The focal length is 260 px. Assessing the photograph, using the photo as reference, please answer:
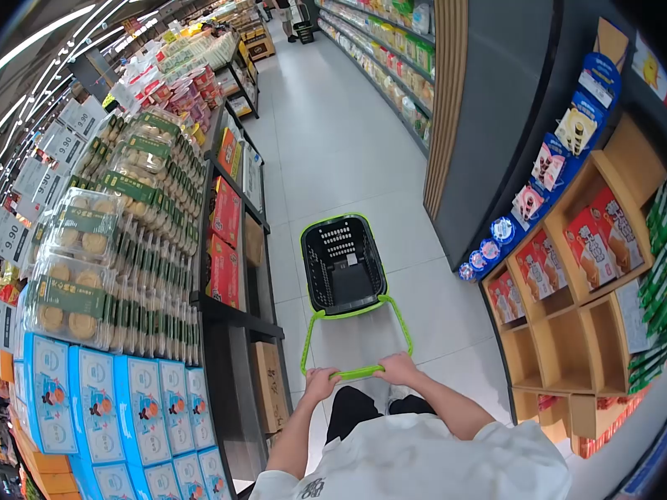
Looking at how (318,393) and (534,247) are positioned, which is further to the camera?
(534,247)

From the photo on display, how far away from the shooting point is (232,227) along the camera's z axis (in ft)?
4.650

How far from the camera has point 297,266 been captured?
1888 millimetres

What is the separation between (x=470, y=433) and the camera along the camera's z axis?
36.7 cm

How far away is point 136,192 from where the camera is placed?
0.621 m

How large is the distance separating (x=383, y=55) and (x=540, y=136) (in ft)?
8.072

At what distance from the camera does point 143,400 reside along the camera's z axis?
0.394m

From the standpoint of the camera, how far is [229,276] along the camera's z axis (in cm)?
121.1

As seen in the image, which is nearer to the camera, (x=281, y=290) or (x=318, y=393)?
(x=318, y=393)

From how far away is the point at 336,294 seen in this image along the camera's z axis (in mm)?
1636

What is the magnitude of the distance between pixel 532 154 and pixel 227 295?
4.442 ft

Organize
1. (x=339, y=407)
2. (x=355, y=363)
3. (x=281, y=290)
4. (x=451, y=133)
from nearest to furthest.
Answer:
1. (x=339, y=407)
2. (x=451, y=133)
3. (x=355, y=363)
4. (x=281, y=290)

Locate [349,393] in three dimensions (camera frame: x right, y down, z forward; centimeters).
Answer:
(6.6, 55.9, 88.9)

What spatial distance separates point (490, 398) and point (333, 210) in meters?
1.831

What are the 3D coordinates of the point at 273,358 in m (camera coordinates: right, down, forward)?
(-0.345, 0.620, 1.348)

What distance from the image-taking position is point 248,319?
4.093ft

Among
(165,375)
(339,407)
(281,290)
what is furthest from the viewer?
(281,290)

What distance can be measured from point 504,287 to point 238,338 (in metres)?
1.447

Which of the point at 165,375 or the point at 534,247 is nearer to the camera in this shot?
the point at 165,375

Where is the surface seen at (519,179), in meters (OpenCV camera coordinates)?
(0.613, -0.243, 0.655)

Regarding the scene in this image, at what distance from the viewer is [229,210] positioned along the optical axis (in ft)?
4.610

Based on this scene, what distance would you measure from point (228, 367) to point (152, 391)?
2.173 feet

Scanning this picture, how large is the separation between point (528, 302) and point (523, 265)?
18.3cm
